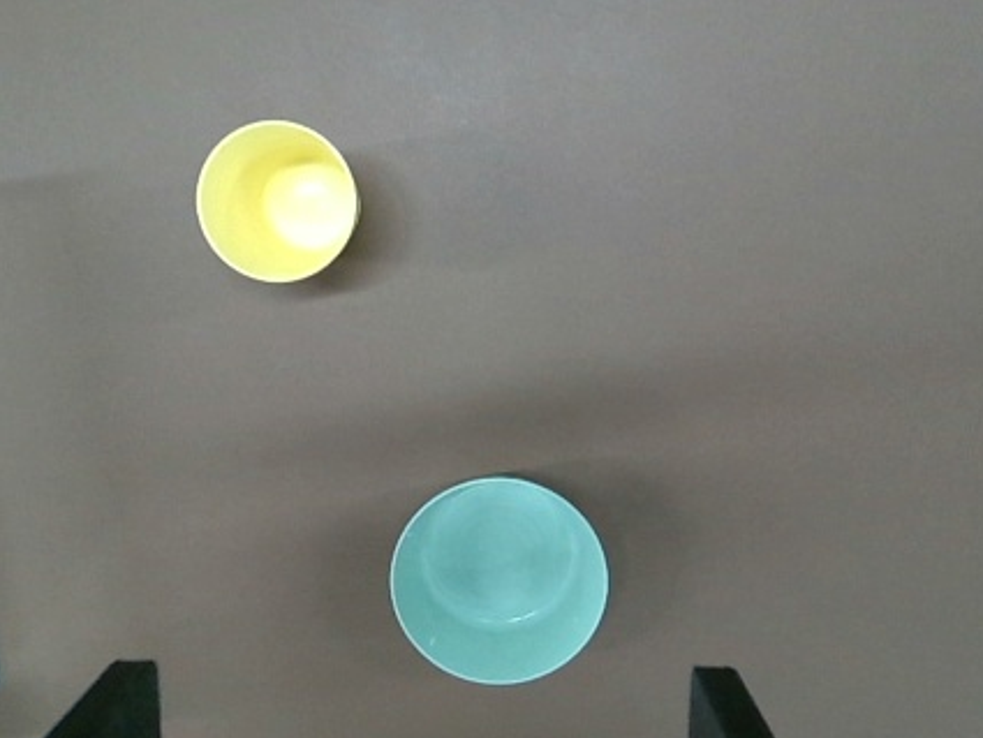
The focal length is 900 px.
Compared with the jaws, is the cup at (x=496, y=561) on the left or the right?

Right, judging by the image.

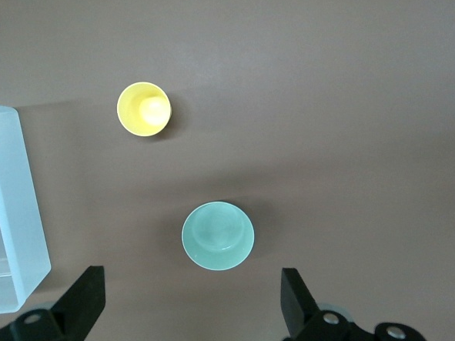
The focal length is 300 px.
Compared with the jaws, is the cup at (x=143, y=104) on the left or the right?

Left, judging by the image.

